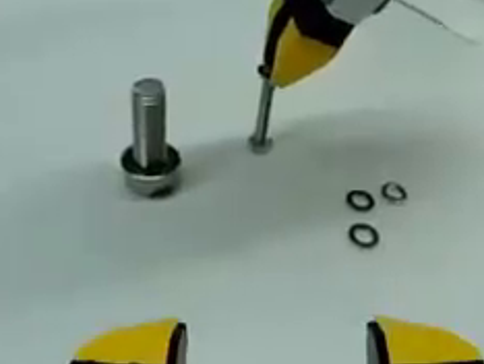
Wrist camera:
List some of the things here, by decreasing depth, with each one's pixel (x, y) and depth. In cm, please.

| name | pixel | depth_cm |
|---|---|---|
| black rubber ring | [363, 234] | 25.2 |
| large metal bolt | [149, 164] | 24.5 |

